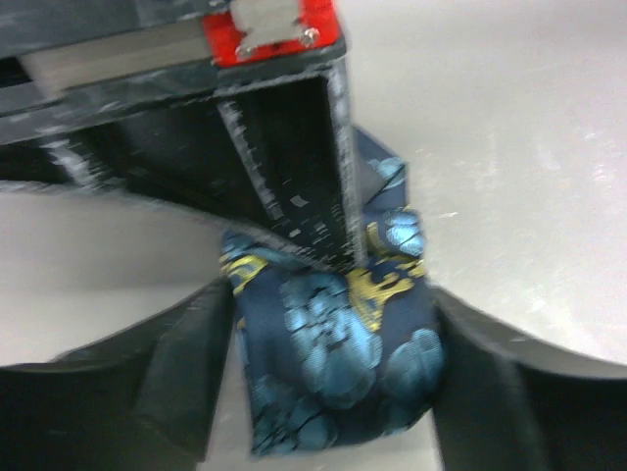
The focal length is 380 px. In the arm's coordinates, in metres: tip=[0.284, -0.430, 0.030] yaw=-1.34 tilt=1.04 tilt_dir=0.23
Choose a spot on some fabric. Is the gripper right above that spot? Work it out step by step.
Fabric: at (343, 352)
Going straight down, the gripper lands at: (320, 285)
Gap right in the picture ≈ 0.007 m
Gap up in the picture ≈ -0.020 m
Picture right, in the arm's axes = (cos(yaw), sin(yaw)) = (cos(-1.34), sin(-1.34)) = (0.229, -0.973)
Picture up, in the arm's axes = (-sin(yaw), cos(yaw)) = (0.973, 0.229)
Move = gap right × picture right + gap up × picture up = 0.007 × (0.229, -0.973) + (-0.020) × (0.973, 0.229) = (-0.018, -0.011) m
Target = tip + move = (0.284, -0.430) + (-0.018, -0.011) = (0.266, -0.441) m
Length of the move = √((-0.018)² + (-0.011)²) = 0.021 m
Lined up (within 0.02 m)? 0.021 ≥ 0.02, so no
